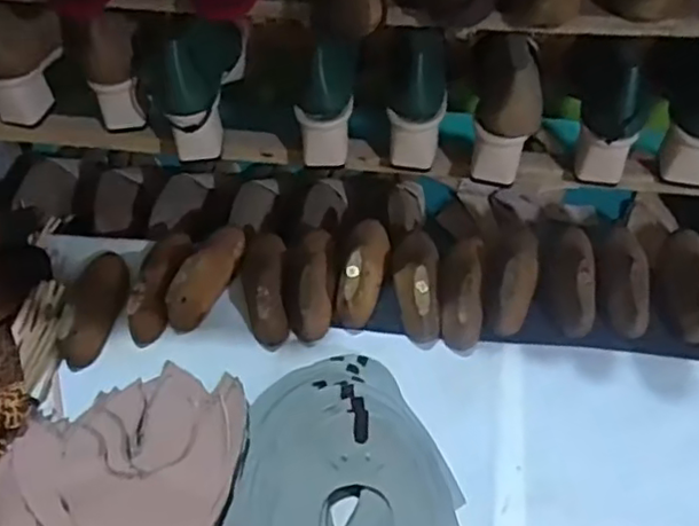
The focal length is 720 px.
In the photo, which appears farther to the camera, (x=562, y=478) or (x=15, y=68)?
(x=15, y=68)

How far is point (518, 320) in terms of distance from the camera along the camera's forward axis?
731 mm

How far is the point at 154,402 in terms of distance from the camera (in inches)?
28.28

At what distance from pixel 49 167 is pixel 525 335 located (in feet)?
2.229

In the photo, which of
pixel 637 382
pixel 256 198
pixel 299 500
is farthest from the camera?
pixel 256 198

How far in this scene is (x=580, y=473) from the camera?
2.177 ft

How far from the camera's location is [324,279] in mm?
763

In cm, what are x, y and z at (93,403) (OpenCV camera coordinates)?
(-26.0, 14.3, 72.7)

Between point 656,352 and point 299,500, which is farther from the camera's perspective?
point 656,352

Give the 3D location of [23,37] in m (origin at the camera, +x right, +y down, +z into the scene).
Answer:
(-0.347, -0.240, 0.764)

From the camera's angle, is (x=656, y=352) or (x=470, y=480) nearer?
(x=470, y=480)

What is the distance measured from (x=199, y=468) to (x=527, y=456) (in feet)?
0.998

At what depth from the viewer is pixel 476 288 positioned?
732mm

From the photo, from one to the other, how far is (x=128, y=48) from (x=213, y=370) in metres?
0.351

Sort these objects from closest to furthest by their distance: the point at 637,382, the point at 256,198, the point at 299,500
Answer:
the point at 299,500 → the point at 637,382 → the point at 256,198

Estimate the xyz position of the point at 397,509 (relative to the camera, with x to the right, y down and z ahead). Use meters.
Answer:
(0.041, 0.211, 0.612)

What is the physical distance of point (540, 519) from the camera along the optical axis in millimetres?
643

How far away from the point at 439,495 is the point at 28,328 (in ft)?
1.496

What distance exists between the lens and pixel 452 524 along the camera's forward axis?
2.059 ft

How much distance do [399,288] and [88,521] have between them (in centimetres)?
37.1

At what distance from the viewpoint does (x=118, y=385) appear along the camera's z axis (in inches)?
28.84

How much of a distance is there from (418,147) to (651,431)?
354mm

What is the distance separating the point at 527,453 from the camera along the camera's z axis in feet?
2.209
